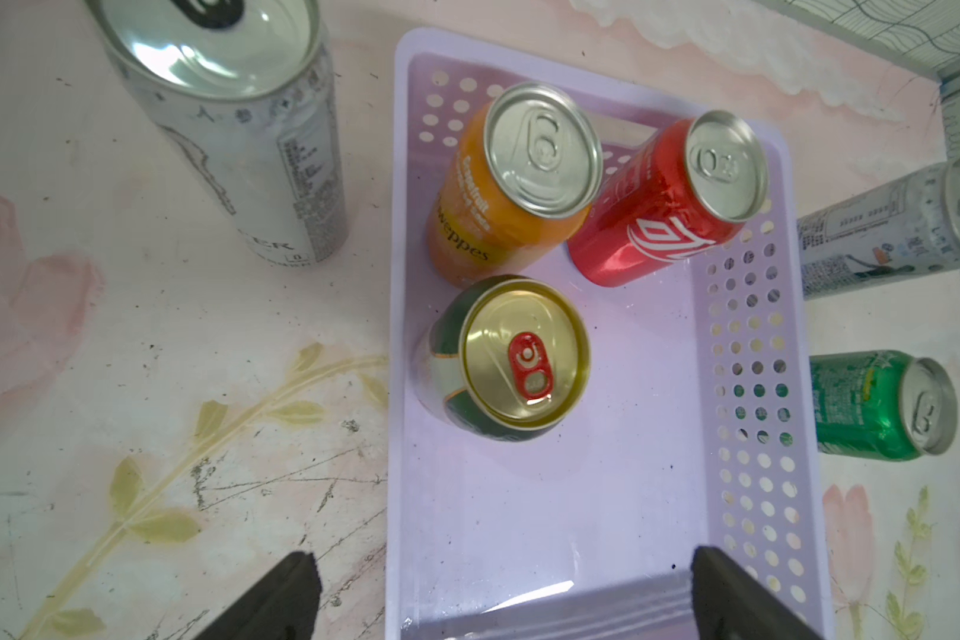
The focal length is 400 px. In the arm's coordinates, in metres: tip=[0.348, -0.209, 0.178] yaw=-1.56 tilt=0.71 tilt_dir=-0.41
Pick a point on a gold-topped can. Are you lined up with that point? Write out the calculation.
Gold-topped can: at (501, 362)
Going straight down, the gripper lands at: (418, 479)
Gap right in the image ≈ 0.015 m
Gap up in the image ≈ 0.054 m
Image right, in the arm's axes = (cos(yaw), sin(yaw)) = (cos(-1.56), sin(-1.56)) = (0.011, -1.000)
Image up, in the arm's axes = (-sin(yaw), cos(yaw)) = (1.000, 0.011)
Move = gap right × image right + gap up × image up = 0.015 × (0.011, -1.000) + 0.054 × (1.000, 0.011) = (0.054, -0.014) m
Goal = tip + move = (0.348, -0.209) + (0.054, -0.014) = (0.402, -0.223) m
Distance to move = √(0.054² + (-0.014)²) = 0.056 m
Lined up (within 0.02 m)? 0.056 ≥ 0.02, so no
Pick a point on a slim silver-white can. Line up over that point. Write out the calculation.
Slim silver-white can: at (224, 67)
Going straight down, the gripper lands at: (418, 479)
Gap right in the image ≈ -0.072 m
Gap up in the image ≈ 0.119 m
Image right, in the arm's axes = (cos(yaw), sin(yaw)) = (cos(-1.56), sin(-1.56)) = (0.011, -1.000)
Image up, in the arm's axes = (-sin(yaw), cos(yaw)) = (1.000, 0.011)
Move = gap right × image right + gap up × image up = -0.072 × (0.011, -1.000) + 0.119 × (1.000, 0.011) = (0.118, 0.073) m
Goal = tip + move = (0.348, -0.209) + (0.118, 0.073) = (0.466, -0.136) m
Distance to move = √(0.118² + 0.073²) = 0.139 m
Lined up to begin with (within 0.02 m)? 0.139 ≥ 0.02, so no
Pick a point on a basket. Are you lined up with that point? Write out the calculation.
Basket: at (679, 463)
Going straight down, the gripper lands at: (418, 479)
Gap right in the image ≈ 0.199 m
Gap up in the image ≈ 0.002 m
Image right, in the arm's axes = (cos(yaw), sin(yaw)) = (cos(-1.56), sin(-1.56)) = (0.011, -1.000)
Image up, in the arm's axes = (-sin(yaw), cos(yaw)) = (1.000, 0.011)
Move = gap right × image right + gap up × image up = 0.199 × (0.011, -1.000) + 0.002 × (1.000, 0.011) = (0.004, -0.199) m
Goal = tip + move = (0.348, -0.209) + (0.004, -0.199) = (0.352, -0.408) m
Distance to move = √(0.004² + (-0.199)²) = 0.199 m
Lined up (within 0.02 m)? 0.199 ≥ 0.02, so no
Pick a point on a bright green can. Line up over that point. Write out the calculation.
Bright green can: at (884, 398)
Going straight down, the gripper lands at: (418, 479)
Gap right in the image ≈ 0.255 m
Gap up in the image ≈ 0.044 m
Image right, in the arm's axes = (cos(yaw), sin(yaw)) = (cos(-1.56), sin(-1.56)) = (0.011, -1.000)
Image up, in the arm's axes = (-sin(yaw), cos(yaw)) = (1.000, 0.011)
Move = gap right × image right + gap up × image up = 0.255 × (0.011, -1.000) + 0.044 × (1.000, 0.011) = (0.047, -0.255) m
Goal = tip + move = (0.348, -0.209) + (0.047, -0.255) = (0.395, -0.464) m
Distance to move = √(0.047² + (-0.255)²) = 0.259 m
Lined up to begin with (within 0.02 m)? 0.259 ≥ 0.02, so no
